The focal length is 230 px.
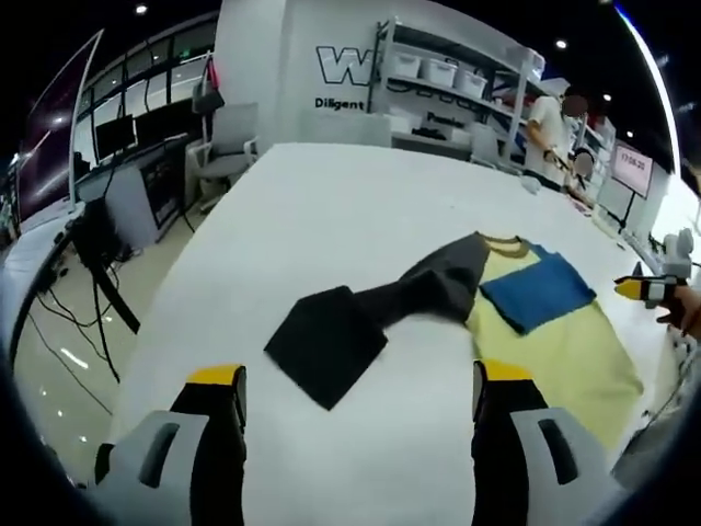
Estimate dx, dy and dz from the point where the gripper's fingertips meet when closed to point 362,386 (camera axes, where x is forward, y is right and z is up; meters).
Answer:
(0.049, 0.007, -0.051)

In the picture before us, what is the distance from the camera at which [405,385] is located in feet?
0.58

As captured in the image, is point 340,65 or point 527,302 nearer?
point 527,302

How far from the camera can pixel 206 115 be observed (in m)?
1.52

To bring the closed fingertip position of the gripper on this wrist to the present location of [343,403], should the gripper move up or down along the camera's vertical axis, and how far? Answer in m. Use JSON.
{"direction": "down", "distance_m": 0.060}

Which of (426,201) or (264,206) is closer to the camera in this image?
(264,206)

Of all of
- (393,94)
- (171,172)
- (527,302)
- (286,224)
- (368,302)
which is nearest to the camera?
(368,302)

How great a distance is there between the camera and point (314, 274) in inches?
10.67

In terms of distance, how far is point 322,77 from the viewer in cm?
184.8

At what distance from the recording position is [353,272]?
280 millimetres

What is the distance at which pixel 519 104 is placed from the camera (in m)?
1.61

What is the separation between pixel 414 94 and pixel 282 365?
287.4cm

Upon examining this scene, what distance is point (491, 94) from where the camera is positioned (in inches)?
81.27

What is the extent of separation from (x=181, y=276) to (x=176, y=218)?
6.790 feet

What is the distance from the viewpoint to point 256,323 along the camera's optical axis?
0.685 ft

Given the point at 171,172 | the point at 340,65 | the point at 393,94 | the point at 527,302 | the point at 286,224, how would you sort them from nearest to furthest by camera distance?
the point at 527,302 < the point at 286,224 < the point at 171,172 < the point at 340,65 < the point at 393,94

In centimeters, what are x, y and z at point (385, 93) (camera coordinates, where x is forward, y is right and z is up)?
(158.6, 24.6, 144.3)

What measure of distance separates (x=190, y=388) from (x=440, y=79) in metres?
2.41

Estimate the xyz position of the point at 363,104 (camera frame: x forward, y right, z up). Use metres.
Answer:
(2.117, 0.076, 1.734)

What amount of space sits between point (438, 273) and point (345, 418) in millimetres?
189

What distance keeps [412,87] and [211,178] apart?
2271 millimetres

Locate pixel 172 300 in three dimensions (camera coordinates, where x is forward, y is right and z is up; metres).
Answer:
(0.209, -0.217, -0.044)

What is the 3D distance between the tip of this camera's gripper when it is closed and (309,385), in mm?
73

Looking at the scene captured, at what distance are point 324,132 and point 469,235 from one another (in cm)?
86.3

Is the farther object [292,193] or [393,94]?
[393,94]

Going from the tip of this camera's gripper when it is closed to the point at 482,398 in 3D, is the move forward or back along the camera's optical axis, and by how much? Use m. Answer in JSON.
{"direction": "back", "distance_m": 0.051}

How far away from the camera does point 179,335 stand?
0.18 meters
